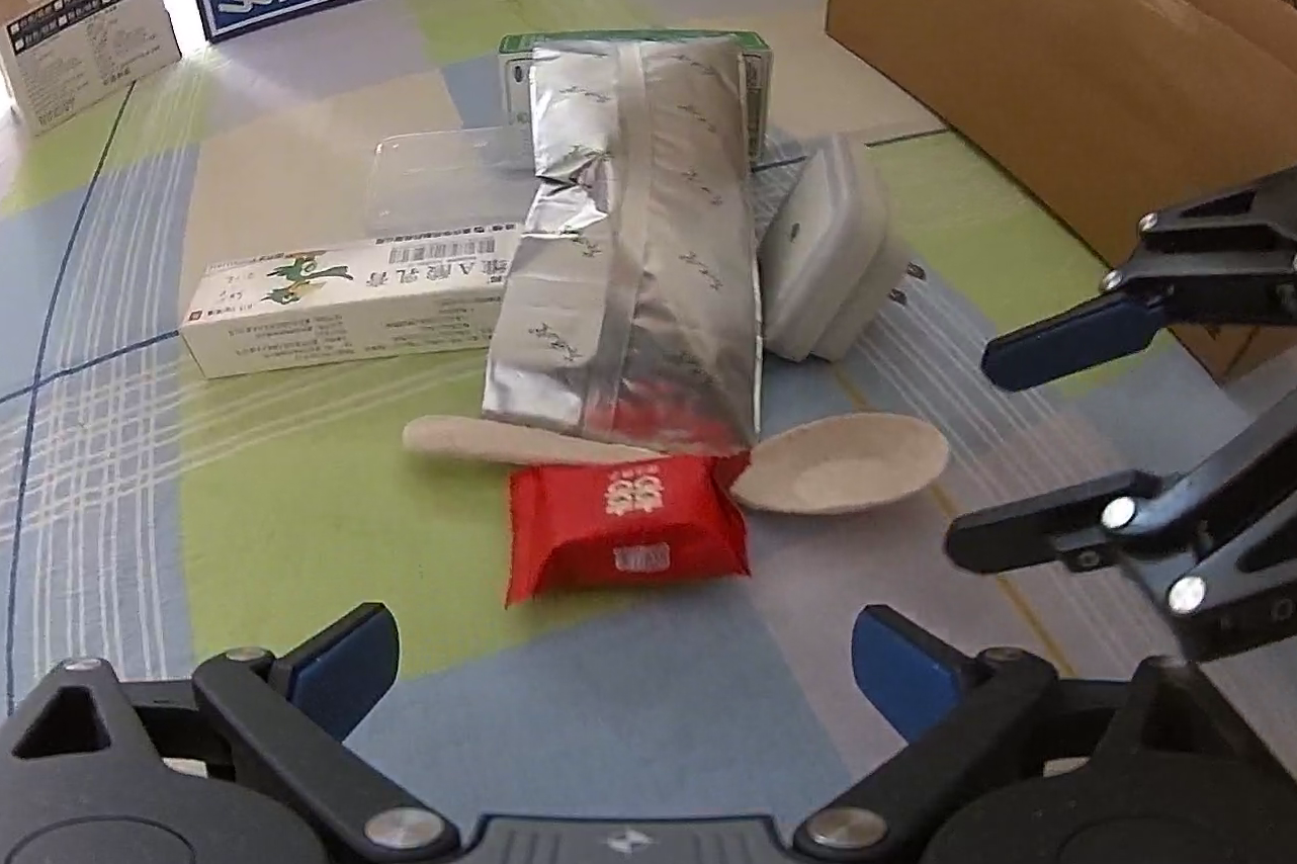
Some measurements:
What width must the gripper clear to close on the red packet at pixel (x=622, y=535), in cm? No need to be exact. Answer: 3cm
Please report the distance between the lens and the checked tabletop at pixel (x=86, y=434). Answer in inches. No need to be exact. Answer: 9in
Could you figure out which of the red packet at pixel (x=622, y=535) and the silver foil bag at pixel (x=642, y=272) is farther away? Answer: The silver foil bag
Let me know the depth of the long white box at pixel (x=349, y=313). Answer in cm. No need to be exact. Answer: 23cm
